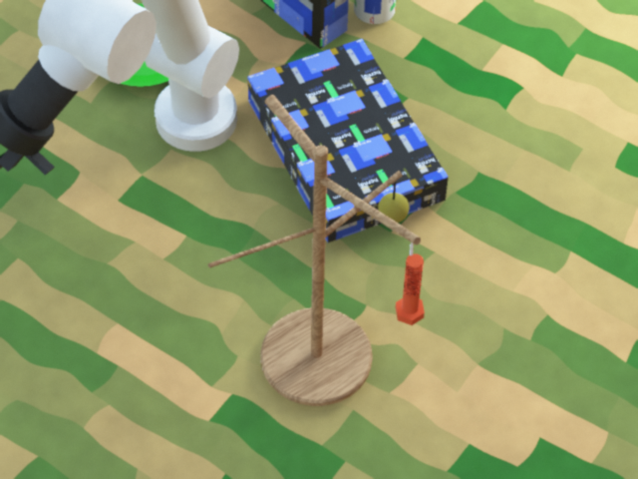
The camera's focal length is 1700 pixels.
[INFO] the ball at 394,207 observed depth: 2.2 m
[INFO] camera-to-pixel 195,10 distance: 2.3 m
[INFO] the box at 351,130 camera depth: 2.5 m
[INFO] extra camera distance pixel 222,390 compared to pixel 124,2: 0.3 m
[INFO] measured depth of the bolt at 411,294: 1.9 m
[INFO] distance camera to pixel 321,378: 2.3 m
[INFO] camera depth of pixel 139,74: 2.7 m
